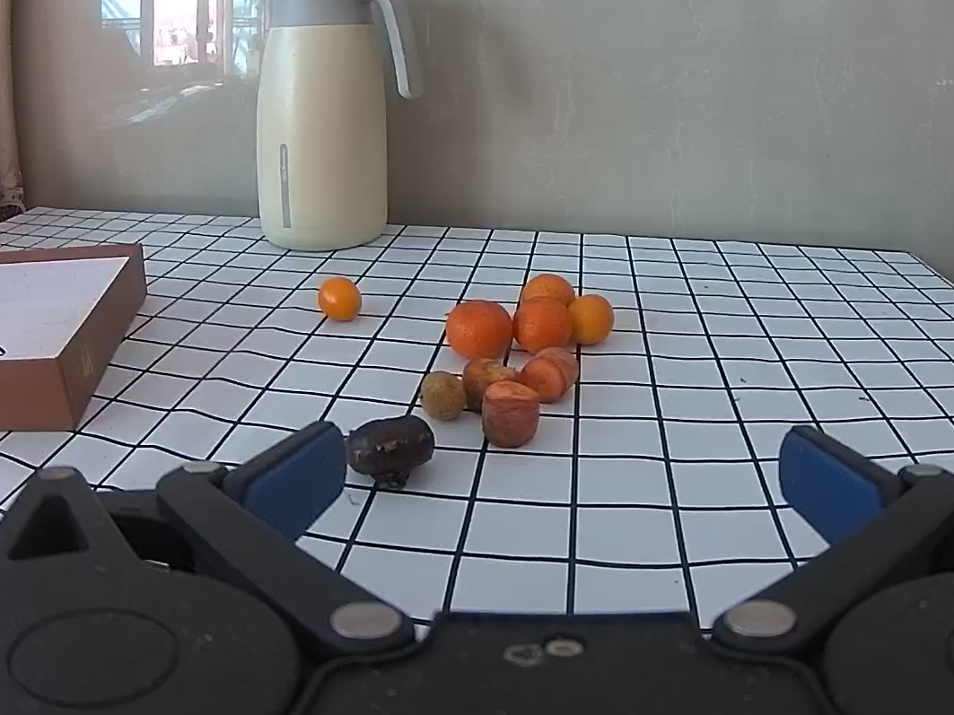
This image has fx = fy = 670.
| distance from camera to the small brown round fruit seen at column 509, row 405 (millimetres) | 336 |
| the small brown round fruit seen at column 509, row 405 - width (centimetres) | 2.9 |
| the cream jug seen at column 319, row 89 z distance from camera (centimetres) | 57.1 |
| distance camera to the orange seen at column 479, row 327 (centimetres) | 41.9 |
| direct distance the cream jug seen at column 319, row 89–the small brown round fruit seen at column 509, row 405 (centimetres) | 38.6 |
